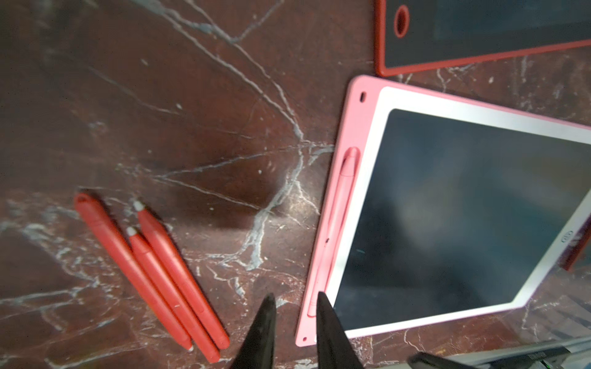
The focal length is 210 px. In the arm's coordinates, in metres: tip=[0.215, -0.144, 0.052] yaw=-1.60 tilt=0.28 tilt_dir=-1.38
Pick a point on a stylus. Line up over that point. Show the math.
Stylus: pixel (347, 169)
Where the gripper would land: (278, 244)
Error right in the image ≈ 0.040 m
Error up in the image ≈ 0.044 m
Image right, in the arm's axes = (cos(yaw), sin(yaw)) = (cos(-1.60), sin(-1.60)) = (-0.029, -1.000)
Image up, in the arm's axes = (-sin(yaw), cos(yaw)) = (1.000, -0.029)
Move = error right · image right + error up · image up = 0.040 · (-0.029, -1.000) + 0.044 · (1.000, -0.029) = (0.043, -0.041) m
Target = tip + move = (0.215, -0.144) + (0.043, -0.041) = (0.258, -0.185) m
Distance to move = √(0.043² + (-0.041)²) = 0.059 m
Lined up before the move (within 0.02 m)? 0.059 ≥ 0.02, so no
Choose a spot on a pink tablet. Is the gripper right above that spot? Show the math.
Pink tablet: pixel (460, 180)
Where the gripper would land: (278, 244)
Error right in the image ≈ 0.126 m
Error up in the image ≈ 0.029 m
Image right, in the arm's axes = (cos(yaw), sin(yaw)) = (cos(-1.60), sin(-1.60)) = (-0.029, -1.000)
Image up, in the arm's axes = (-sin(yaw), cos(yaw)) = (1.000, -0.029)
Move = error right · image right + error up · image up = 0.126 · (-0.029, -1.000) + 0.029 · (1.000, -0.029) = (0.025, -0.127) m
Target = tip + move = (0.215, -0.144) + (0.025, -0.127) = (0.240, -0.271) m
Distance to move = √(0.025² + (-0.127)²) = 0.129 m
Lined up (within 0.02 m)? 0.129 ≥ 0.02, so no
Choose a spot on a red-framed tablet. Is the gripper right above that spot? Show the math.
Red-framed tablet: pixel (429, 33)
Where the gripper would land: (278, 244)
Error right in the image ≈ 0.077 m
Error up in the image ≈ 0.106 m
Image right, in the arm's axes = (cos(yaw), sin(yaw)) = (cos(-1.60), sin(-1.60)) = (-0.029, -1.000)
Image up, in the arm's axes = (-sin(yaw), cos(yaw)) = (1.000, -0.029)
Move = error right · image right + error up · image up = 0.077 · (-0.029, -1.000) + 0.106 · (1.000, -0.029) = (0.104, -0.080) m
Target = tip + move = (0.215, -0.144) + (0.104, -0.080) = (0.319, -0.224) m
Distance to move = √(0.104² + (-0.080)²) = 0.131 m
Lined up (within 0.02 m)? 0.131 ≥ 0.02, so no
